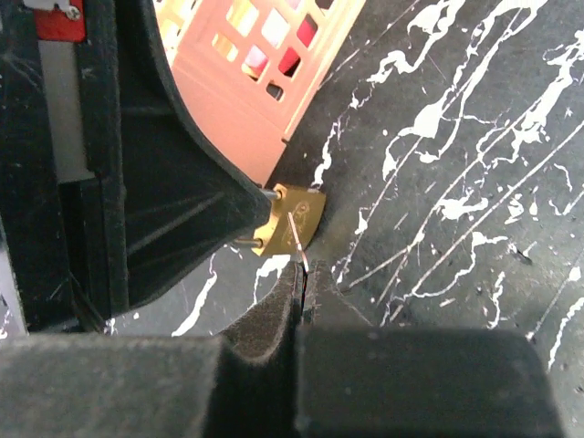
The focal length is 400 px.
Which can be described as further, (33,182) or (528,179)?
(528,179)

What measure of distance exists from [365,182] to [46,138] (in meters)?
0.155

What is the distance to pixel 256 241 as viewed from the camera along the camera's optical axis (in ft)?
0.646

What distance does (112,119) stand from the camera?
8.9 centimetres

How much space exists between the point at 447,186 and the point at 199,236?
0.115m

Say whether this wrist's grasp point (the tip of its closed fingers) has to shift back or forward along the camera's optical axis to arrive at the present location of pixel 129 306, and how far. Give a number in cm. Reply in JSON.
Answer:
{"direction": "back", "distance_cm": 2.7}

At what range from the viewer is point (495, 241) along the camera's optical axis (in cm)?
16.6

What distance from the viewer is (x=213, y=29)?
17.8 centimetres

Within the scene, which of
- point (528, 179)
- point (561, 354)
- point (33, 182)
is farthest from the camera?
point (528, 179)

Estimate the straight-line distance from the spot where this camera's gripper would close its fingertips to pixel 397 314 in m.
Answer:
0.060

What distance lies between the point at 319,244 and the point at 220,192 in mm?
80

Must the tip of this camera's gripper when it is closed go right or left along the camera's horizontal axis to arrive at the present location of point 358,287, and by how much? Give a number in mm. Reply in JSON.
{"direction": "right", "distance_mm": 27}

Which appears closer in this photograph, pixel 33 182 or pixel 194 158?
pixel 33 182

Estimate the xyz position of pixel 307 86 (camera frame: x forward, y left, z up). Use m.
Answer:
(0.234, -0.009, 0.078)

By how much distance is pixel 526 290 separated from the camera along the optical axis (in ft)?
0.509

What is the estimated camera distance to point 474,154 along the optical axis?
0.590 ft

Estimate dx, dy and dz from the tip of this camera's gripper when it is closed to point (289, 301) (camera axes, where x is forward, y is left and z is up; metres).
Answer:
(-0.049, 0.006, -0.002)

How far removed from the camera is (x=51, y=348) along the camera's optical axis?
3.4cm

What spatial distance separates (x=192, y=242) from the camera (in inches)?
5.94

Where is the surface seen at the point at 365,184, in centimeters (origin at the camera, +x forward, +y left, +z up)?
(20.7, -3.9, 1.8)

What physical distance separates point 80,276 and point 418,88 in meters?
0.175

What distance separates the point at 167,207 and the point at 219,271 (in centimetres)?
12.1

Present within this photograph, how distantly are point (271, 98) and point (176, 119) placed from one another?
11.6cm

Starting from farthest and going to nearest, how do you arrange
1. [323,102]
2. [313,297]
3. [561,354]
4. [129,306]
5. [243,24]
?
[323,102]
[243,24]
[561,354]
[129,306]
[313,297]

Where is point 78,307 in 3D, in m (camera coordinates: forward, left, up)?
(0.103, 0.053, -0.022)

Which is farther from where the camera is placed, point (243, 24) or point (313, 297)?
point (243, 24)

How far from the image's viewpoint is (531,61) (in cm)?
17.5
